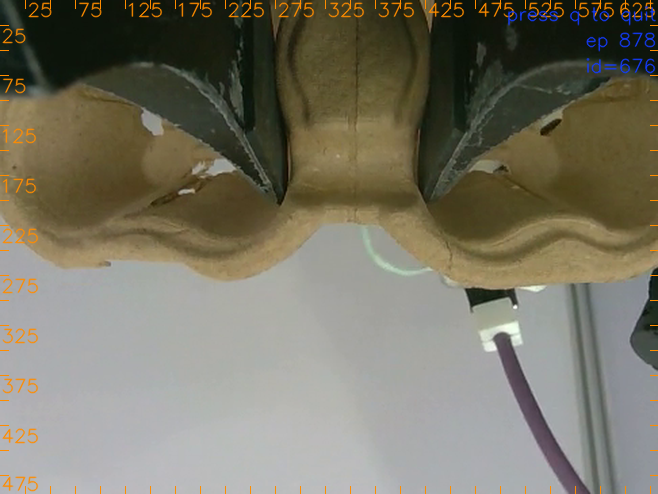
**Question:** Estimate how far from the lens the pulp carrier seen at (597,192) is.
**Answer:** Approximately 15.4 centimetres.

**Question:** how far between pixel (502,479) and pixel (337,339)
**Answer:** I get 28.0 centimetres.

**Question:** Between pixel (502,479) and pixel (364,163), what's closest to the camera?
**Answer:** That would be pixel (364,163).

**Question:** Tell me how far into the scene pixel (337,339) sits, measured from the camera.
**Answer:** Close to 56.8 centimetres.

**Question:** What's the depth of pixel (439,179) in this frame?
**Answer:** The depth is 12.4 centimetres.

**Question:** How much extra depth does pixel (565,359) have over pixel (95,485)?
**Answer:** I'd say 39.2 centimetres.

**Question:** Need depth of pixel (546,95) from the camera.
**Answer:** Around 7.9 centimetres.

